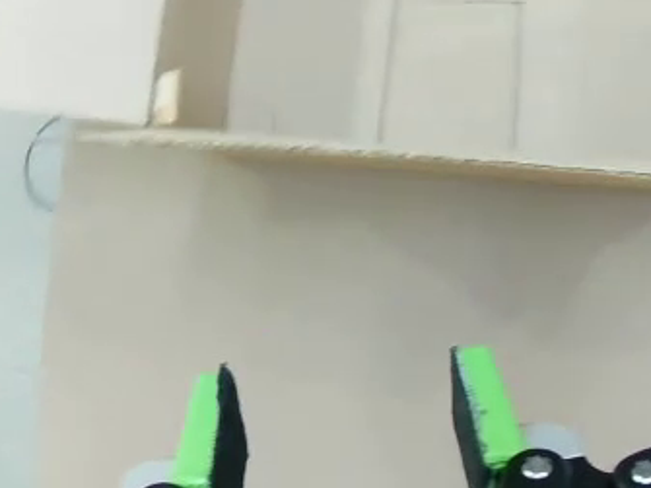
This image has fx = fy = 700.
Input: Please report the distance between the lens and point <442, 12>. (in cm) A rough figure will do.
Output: 49 centimeters, roughly.
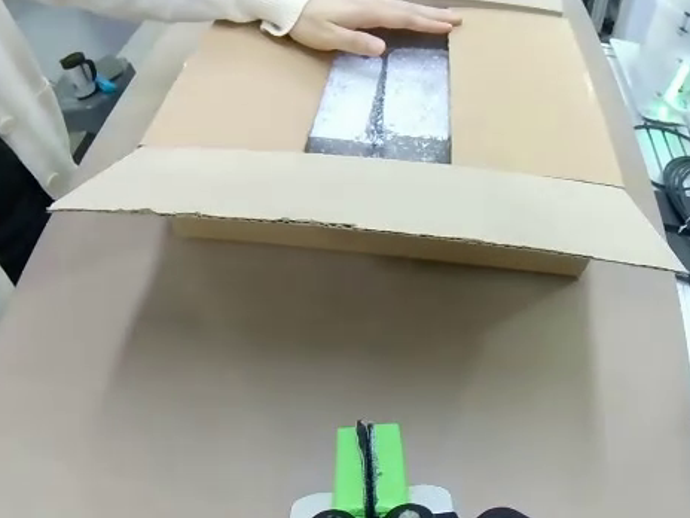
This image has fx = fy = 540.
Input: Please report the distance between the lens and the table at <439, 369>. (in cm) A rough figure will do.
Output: 38 centimeters, roughly.
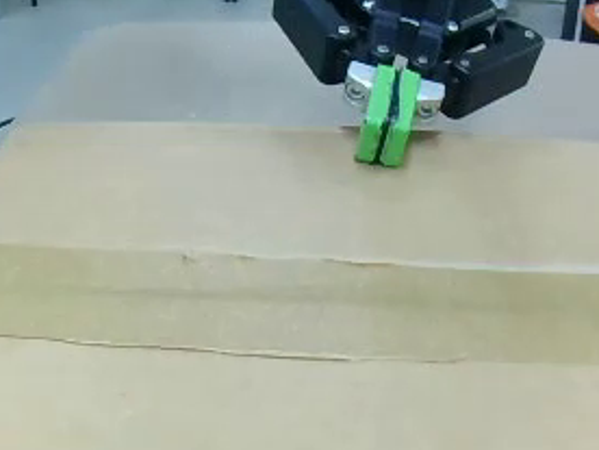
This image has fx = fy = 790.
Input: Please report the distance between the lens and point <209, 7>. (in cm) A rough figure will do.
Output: 359 centimeters, roughly.
